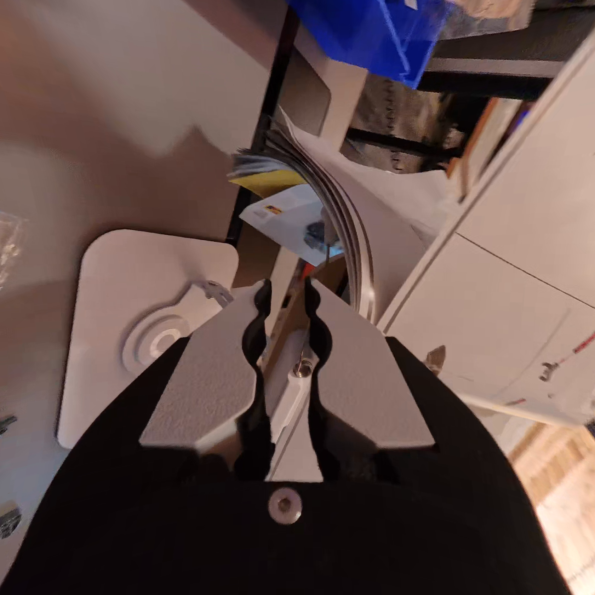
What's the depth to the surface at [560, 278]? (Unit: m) 0.138 metres.
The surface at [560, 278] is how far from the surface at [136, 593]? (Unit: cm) 18.3 centimetres.
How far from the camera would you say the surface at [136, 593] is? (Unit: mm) 38 millimetres.
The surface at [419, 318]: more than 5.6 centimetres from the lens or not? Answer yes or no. Yes.
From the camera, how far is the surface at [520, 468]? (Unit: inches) 188.9 inches.
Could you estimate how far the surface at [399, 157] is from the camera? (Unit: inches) 113.1 inches.
